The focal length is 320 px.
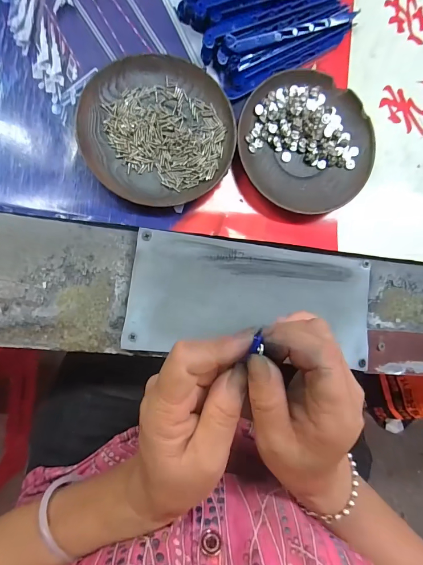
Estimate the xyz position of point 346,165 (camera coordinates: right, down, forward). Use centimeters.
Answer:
(11.4, -9.9, 27.3)

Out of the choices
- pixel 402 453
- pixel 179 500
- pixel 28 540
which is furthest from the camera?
pixel 402 453

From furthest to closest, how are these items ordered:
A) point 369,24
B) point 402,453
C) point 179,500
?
point 402,453 → point 369,24 → point 179,500

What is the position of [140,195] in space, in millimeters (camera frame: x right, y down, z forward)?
(-54, -66, 245)

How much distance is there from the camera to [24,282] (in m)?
0.243

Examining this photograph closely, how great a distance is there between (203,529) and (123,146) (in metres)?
0.283

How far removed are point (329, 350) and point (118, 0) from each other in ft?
1.022

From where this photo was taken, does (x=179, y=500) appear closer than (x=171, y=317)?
Yes

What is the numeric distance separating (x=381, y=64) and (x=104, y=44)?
24.0cm

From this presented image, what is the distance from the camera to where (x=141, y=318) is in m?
0.245

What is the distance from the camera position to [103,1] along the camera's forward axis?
25.9 centimetres

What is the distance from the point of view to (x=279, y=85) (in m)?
0.264

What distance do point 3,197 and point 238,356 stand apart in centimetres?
21.0

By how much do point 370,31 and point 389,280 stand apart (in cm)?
22.3

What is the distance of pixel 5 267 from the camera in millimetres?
240

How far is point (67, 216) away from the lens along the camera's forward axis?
0.806 feet

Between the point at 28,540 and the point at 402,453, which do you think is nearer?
the point at 28,540

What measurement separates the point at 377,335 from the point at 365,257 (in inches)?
2.70

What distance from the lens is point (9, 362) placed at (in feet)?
2.154

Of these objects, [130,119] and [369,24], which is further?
[369,24]

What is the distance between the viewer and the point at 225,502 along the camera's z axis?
24.4 cm

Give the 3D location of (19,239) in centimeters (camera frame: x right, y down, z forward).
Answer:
(-14.4, -3.2, 24.2)

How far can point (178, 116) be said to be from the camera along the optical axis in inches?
10.13
